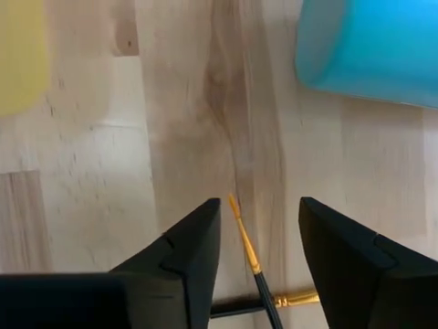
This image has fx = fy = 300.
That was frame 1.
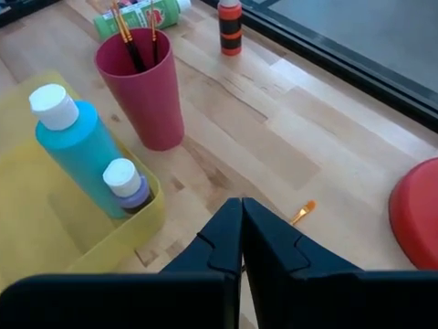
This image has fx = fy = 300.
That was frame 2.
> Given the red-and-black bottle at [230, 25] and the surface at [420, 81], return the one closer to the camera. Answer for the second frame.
the red-and-black bottle at [230, 25]
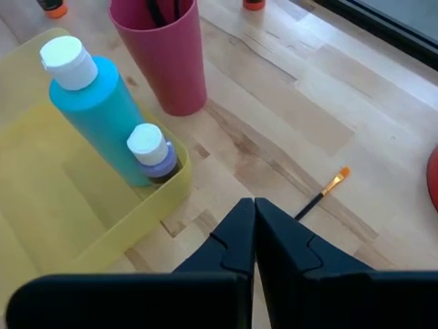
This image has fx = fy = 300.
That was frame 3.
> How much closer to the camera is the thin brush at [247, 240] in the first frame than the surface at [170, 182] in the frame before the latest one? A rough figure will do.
22 centimetres
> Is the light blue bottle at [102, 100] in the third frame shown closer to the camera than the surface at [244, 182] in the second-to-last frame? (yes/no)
yes
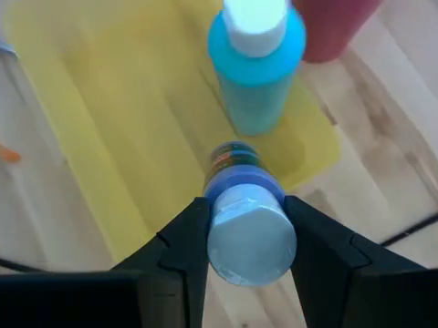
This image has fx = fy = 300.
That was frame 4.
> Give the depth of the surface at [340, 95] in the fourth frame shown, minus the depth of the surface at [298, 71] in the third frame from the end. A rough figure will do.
-16 centimetres
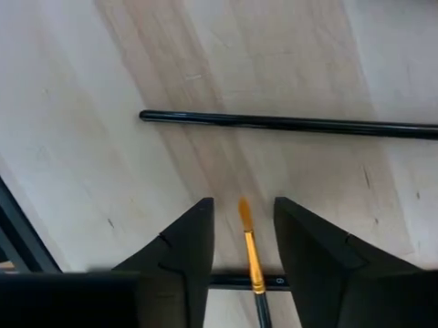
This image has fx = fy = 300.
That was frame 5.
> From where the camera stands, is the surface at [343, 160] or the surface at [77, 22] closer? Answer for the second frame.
the surface at [343, 160]
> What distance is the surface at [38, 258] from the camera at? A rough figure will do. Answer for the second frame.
around 31 centimetres
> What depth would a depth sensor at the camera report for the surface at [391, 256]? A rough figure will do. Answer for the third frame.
around 26 centimetres
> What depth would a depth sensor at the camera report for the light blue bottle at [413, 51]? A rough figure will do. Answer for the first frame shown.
around 9 centimetres
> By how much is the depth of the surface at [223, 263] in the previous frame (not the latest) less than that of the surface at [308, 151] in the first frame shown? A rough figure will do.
5 centimetres
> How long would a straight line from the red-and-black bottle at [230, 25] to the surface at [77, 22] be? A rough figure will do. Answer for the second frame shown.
around 32 centimetres
